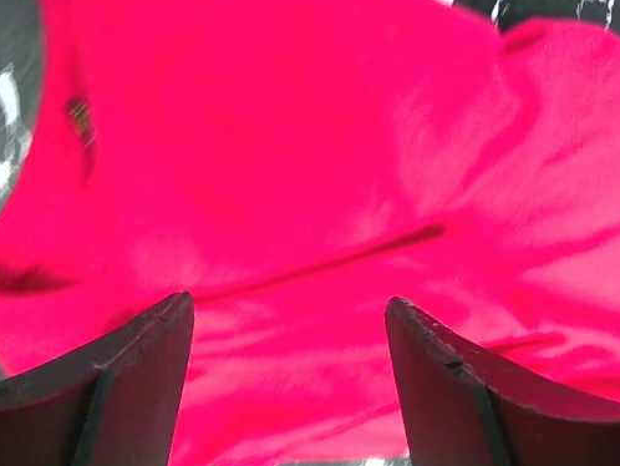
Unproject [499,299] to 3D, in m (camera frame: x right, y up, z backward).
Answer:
(0.082, -0.029, -0.212)

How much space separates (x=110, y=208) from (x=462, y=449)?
0.515ft

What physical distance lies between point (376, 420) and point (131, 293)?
0.136 meters

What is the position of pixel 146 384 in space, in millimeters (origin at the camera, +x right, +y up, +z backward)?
(-35, -33, -102)

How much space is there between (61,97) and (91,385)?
143 millimetres

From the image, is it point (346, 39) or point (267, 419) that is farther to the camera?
point (267, 419)

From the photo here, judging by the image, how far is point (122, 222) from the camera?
191mm

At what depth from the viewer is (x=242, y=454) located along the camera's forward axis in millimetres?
229

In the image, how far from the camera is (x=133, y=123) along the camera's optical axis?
18.0 cm

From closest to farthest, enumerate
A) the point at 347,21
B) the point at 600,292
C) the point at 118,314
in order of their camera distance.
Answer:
the point at 347,21
the point at 118,314
the point at 600,292

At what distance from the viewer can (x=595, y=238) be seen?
9.29 inches

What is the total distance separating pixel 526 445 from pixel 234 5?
0.555 feet

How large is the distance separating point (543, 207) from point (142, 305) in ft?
0.607

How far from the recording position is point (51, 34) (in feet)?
0.581

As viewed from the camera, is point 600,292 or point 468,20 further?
point 600,292

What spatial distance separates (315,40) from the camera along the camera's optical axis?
0.183 meters

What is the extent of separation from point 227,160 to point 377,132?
6.0 cm

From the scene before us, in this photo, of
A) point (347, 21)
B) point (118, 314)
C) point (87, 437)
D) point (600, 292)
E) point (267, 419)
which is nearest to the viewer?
point (87, 437)

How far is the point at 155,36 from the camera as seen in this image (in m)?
0.176

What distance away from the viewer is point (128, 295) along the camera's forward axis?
0.203 meters

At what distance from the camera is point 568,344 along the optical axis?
23.7 centimetres

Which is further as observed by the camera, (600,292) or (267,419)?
(600,292)

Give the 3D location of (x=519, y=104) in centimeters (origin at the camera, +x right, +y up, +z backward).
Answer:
(8.2, 5.0, -19.3)
